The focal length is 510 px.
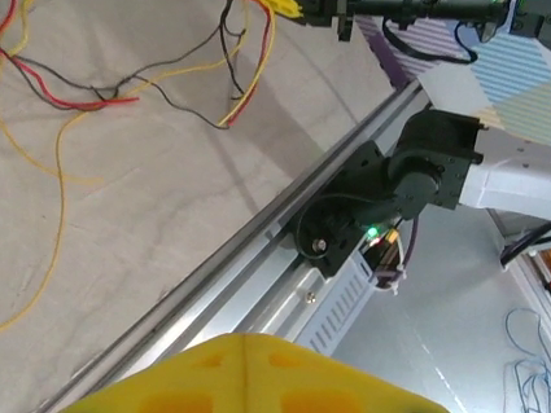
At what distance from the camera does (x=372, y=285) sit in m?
0.560

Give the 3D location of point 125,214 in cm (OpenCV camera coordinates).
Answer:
(-11.2, 0.6, 37.3)

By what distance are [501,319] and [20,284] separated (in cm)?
64.4

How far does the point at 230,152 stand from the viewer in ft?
1.526

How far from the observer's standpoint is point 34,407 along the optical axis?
0.978 feet

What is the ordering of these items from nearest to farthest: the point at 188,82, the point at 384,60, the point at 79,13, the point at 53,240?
1. the point at 53,240
2. the point at 79,13
3. the point at 188,82
4. the point at 384,60

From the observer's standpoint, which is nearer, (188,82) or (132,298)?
(132,298)

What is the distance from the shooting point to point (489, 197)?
447 millimetres

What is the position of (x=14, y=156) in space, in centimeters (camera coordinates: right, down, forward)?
(-17.4, -3.4, 32.6)

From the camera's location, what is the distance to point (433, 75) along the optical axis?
2.523 feet

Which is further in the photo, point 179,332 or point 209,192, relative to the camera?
point 209,192

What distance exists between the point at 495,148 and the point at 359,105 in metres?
0.230

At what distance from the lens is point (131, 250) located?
369 millimetres

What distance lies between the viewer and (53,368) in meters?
0.311

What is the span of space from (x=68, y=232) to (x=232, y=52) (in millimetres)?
260

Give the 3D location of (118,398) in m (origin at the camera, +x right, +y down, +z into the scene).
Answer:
(-0.021, 0.026, 0.069)

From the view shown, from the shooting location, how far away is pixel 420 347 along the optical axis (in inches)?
23.08

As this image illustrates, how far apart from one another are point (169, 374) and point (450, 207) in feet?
1.401

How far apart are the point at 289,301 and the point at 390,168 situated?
151 millimetres

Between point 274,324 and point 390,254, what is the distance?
204mm

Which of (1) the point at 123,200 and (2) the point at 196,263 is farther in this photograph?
(2) the point at 196,263

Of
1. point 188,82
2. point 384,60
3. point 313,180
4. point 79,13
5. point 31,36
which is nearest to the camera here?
point 31,36

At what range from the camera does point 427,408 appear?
6.9cm
